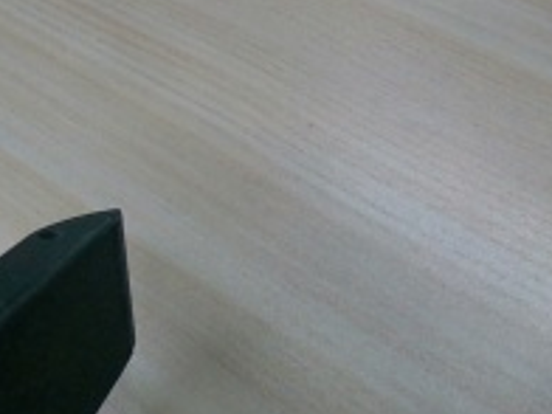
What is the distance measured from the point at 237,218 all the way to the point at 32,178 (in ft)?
0.14

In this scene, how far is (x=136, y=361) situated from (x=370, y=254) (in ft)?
0.15

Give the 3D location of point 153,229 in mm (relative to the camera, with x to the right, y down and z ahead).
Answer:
(-23, 4, 123)

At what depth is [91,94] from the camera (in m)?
0.14

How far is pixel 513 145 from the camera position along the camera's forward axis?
12.4 cm

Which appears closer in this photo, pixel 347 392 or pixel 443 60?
pixel 347 392

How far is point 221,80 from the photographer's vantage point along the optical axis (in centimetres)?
14.2

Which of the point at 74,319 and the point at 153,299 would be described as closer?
the point at 74,319

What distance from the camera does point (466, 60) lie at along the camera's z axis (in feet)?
0.45

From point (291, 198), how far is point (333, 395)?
0.130 feet

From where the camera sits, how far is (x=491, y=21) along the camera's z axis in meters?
0.14

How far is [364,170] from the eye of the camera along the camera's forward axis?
0.408 feet

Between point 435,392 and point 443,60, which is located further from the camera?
point 443,60

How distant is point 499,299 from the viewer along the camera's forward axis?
0.11 meters

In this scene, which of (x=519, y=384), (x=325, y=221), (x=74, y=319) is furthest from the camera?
(x=325, y=221)

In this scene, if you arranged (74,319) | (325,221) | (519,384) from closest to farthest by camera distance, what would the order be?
(74,319) → (519,384) → (325,221)

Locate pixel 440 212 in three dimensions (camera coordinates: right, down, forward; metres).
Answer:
(0.033, 0.001, 0.117)

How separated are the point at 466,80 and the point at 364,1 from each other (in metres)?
0.04

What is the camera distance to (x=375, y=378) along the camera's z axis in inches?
4.03

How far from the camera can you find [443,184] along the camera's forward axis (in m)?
0.12

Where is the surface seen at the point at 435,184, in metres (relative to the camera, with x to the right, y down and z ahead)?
(0.032, -0.005, 0.121)

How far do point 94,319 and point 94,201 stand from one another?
0.06m

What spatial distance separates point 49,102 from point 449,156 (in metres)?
0.09
